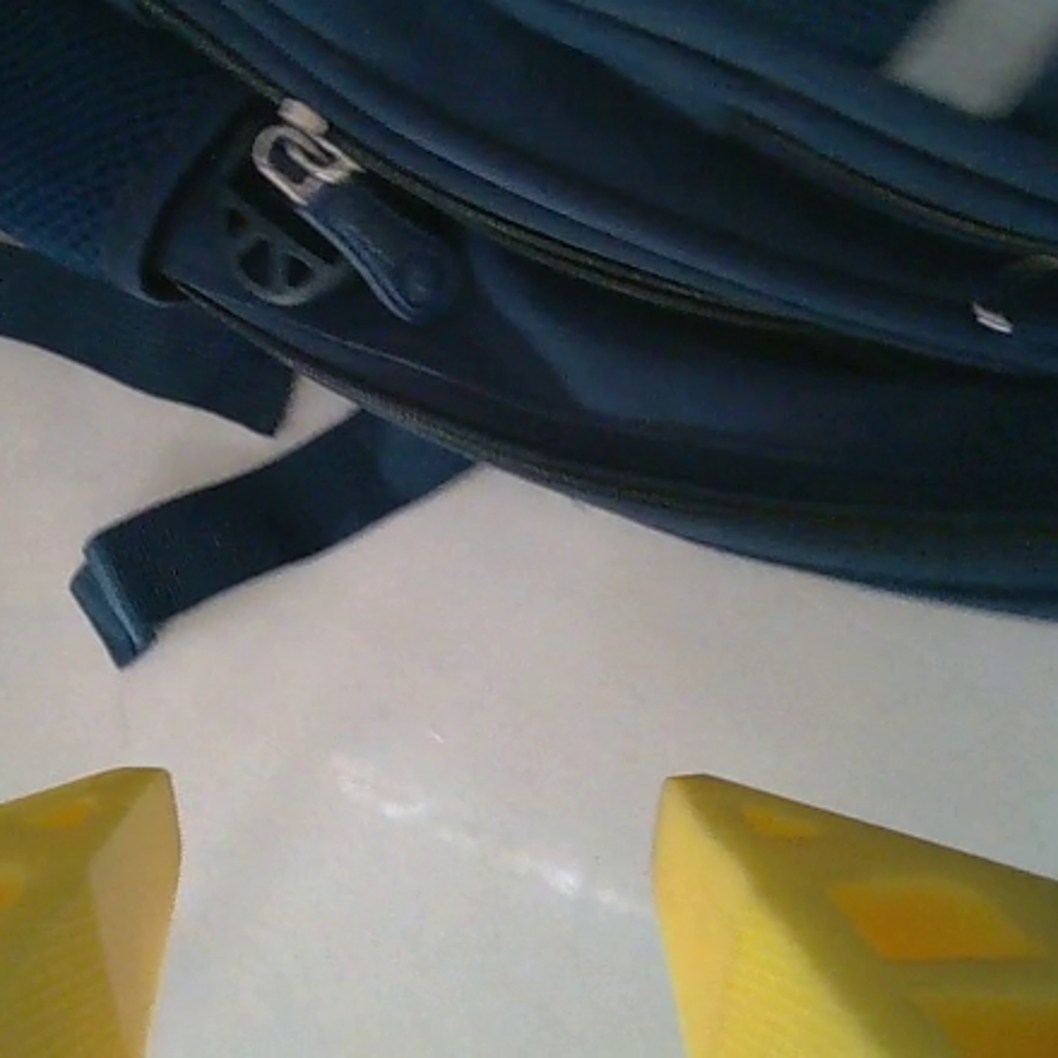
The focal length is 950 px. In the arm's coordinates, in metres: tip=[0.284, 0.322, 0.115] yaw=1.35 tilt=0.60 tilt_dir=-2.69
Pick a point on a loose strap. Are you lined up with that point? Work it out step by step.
Loose strap: pixel (241, 532)
Spot straight below the gripper: (615, 651)
Error right in the picture ≈ -0.080 m
Error up in the picture ≈ 0.021 m
Picture right, in the arm's axes = (cos(yaw), sin(yaw)) = (cos(1.35), sin(1.35)) = (0.219, 0.976)
Picture up, in the arm's axes = (-sin(yaw), cos(yaw)) = (-0.976, 0.219)
Move = error right × picture right + error up × picture up = -0.080 × (0.219, 0.976) + 0.021 × (-0.976, 0.219) = (-0.038, -0.073) m
New position = tip + move = (0.284, 0.322) + (-0.038, -0.073) = (0.246, 0.249) m
Length of the move = √((-0.038)² + (-0.073)²) = 0.082 m
Lined up (within 0.02 m)? 0.082 ≥ 0.02, so no
